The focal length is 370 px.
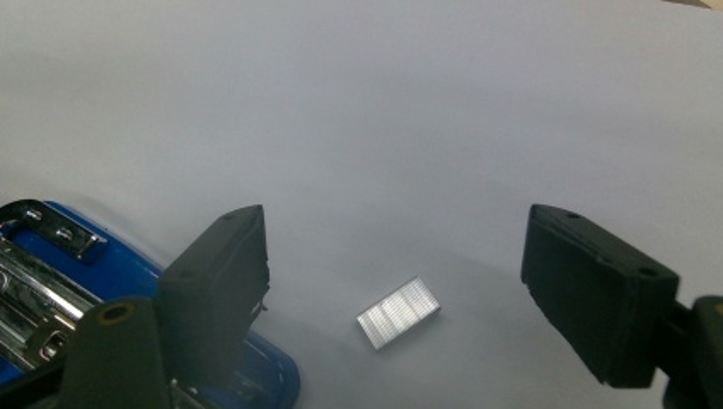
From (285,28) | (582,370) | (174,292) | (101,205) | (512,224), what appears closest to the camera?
(174,292)

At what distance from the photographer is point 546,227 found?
8.6 cm

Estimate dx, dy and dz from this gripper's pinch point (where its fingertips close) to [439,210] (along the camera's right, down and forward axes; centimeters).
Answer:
(2.0, -0.4, 2.5)

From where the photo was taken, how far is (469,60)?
0.557 feet

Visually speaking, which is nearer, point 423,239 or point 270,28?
point 423,239

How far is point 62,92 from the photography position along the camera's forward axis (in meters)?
0.187

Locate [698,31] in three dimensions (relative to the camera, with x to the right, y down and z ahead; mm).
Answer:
(150, -77, 164)

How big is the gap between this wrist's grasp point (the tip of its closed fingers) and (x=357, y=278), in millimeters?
27

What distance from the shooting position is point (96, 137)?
171 millimetres

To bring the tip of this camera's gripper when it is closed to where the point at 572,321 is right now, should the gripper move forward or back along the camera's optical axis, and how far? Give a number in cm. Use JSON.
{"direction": "back", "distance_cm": 3.4}

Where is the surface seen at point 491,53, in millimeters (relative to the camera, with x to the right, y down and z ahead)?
(60, -69, 170)

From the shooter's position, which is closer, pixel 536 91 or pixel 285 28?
pixel 536 91

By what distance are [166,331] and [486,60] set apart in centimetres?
16.5

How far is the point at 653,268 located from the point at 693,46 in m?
0.155

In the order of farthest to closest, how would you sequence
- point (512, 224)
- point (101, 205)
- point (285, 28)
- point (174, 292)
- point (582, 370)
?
point (285, 28)
point (101, 205)
point (512, 224)
point (582, 370)
point (174, 292)

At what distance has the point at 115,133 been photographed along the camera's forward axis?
17.1 centimetres

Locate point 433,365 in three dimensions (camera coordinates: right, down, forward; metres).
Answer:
(0.022, 0.050, 0.113)

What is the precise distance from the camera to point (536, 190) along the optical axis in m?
0.137

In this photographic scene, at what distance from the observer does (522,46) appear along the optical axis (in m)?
0.170

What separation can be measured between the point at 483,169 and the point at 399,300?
61 millimetres

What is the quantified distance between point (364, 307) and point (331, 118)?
0.082 meters

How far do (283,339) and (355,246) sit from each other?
0.040 meters

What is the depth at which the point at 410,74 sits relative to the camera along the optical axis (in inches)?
6.67

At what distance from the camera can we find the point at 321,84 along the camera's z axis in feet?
0.564

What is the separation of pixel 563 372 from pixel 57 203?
0.188 m

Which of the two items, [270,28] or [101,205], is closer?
[101,205]

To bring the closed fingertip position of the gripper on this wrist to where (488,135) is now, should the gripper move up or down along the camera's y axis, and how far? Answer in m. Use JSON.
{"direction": "up", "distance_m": 0.034}
